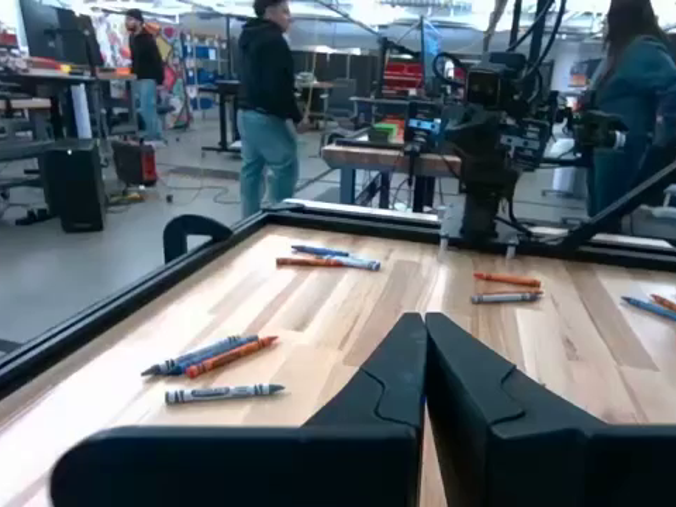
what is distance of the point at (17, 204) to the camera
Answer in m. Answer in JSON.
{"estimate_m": 3.83}

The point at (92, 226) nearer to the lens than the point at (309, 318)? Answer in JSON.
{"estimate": false}

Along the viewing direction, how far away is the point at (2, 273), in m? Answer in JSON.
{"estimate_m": 2.79}

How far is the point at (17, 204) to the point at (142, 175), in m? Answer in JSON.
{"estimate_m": 1.10}

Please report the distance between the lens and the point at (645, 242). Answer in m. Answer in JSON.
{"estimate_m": 0.74}

